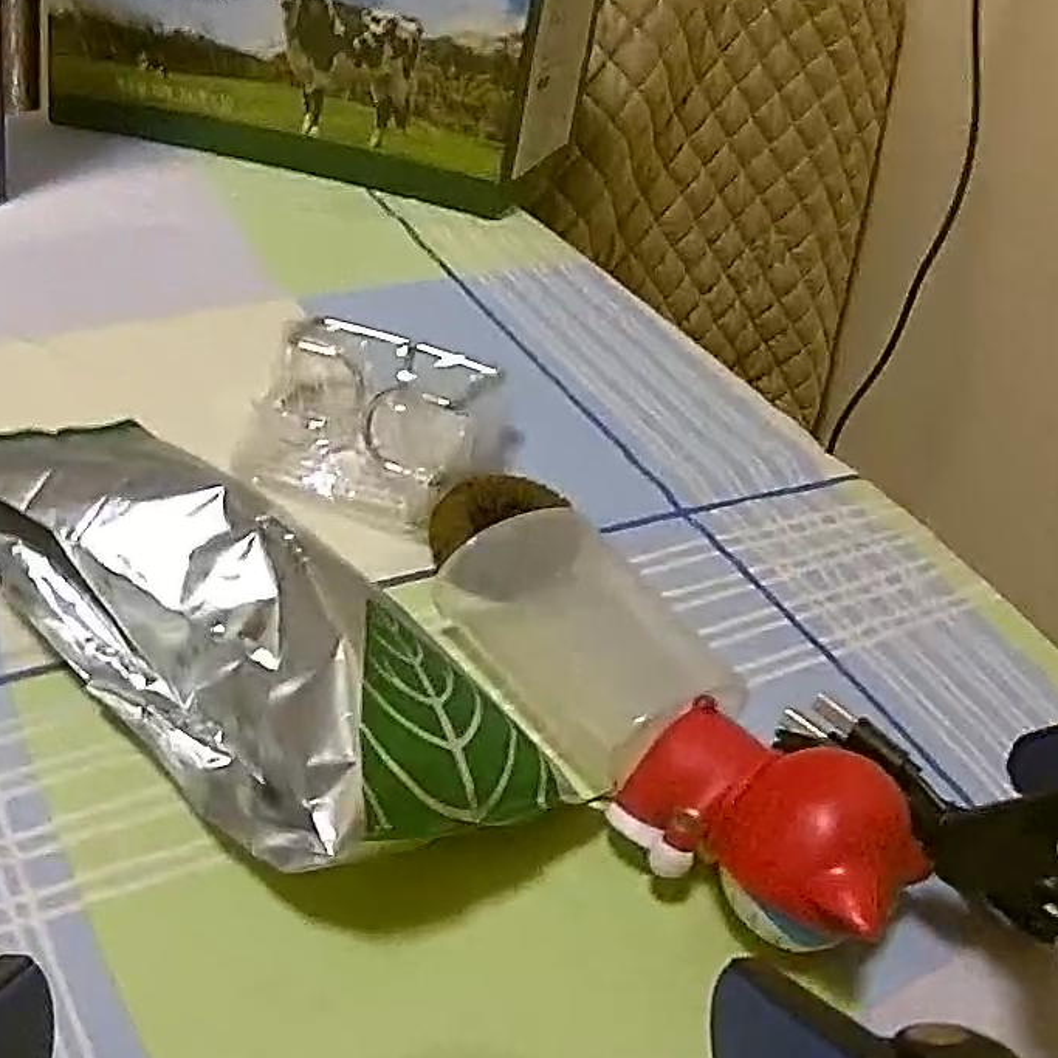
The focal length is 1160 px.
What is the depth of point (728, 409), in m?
0.432
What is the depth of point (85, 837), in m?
0.260
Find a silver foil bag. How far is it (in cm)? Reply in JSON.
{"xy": [169, 626], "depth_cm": 27.0}
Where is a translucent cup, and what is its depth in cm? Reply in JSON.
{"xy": [587, 642], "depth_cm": 32.5}
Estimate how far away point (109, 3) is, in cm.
52.7
